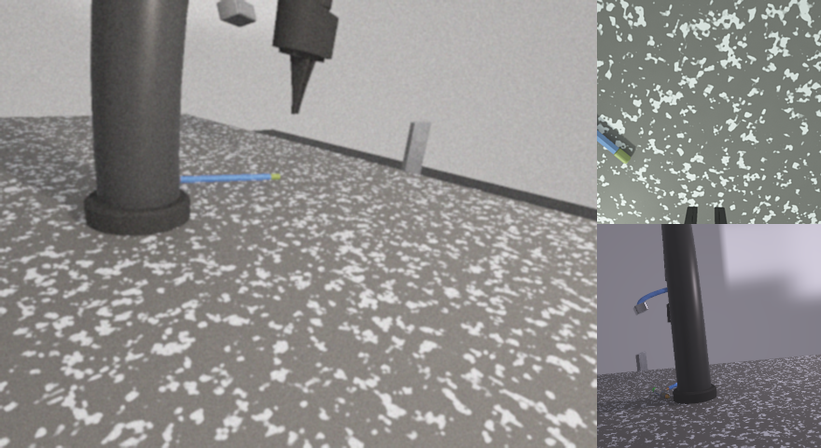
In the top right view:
the spot at pixel (x=619, y=10) further than 40 centimetres from cam Answer: No
camera to the spot at pixel (x=706, y=0) longer than camera to the spot at pixel (x=819, y=140)? Answer: No
The spot at pixel (x=781, y=39) — depth? Reply in plain English. Answer: The spot at pixel (x=781, y=39) is at a depth of 18.3 centimetres.
Please tell me the depth of the spot at pixel (x=729, y=116) as seen from the camera. Reply in plain English. Answer: Along the camera's viewing axis, the spot at pixel (x=729, y=116) is 20.4 centimetres out.
The spot at pixel (x=786, y=18) — depth? Reply in plain English. Answer: The spot at pixel (x=786, y=18) sits 17.9 centimetres from the camera.
does the camera sit more than 10 centimetres from the spot at pixel (x=638, y=113) Answer: Yes
